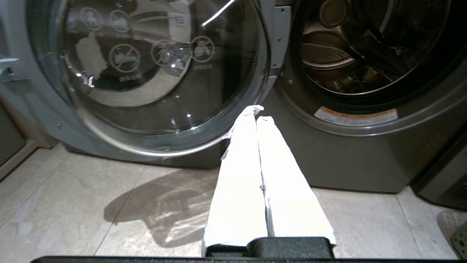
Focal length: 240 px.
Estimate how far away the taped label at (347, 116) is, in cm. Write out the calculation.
Real size: about 24.2 cm
Endpoints: (314, 116), (397, 118)
Apparent size = sqrt((397 - 314)^2 + (118 - 116)^2) = 83 px
Depth = focal length * real size / apparent size = 240 * 24.2 / 83 = 70.0 cm
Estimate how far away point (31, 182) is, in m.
0.883
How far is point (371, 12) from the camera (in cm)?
99.7
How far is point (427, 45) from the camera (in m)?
0.696
